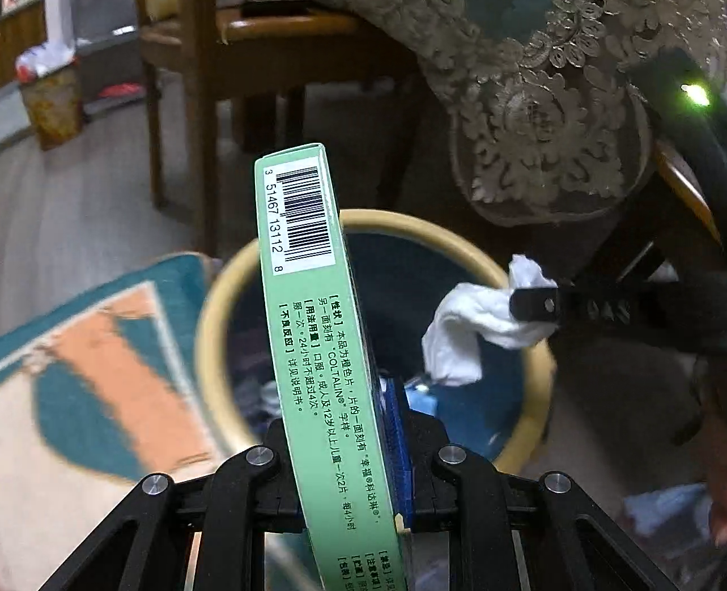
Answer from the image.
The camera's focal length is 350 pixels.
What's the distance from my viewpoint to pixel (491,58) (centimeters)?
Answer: 23.6 cm
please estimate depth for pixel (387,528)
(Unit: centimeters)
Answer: 6.3 cm
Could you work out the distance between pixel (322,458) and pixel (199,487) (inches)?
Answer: 1.4 in
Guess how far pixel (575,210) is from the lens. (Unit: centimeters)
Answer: 27.6 cm
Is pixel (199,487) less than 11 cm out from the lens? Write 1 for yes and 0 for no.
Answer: 1
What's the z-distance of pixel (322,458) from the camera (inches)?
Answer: 2.7 in
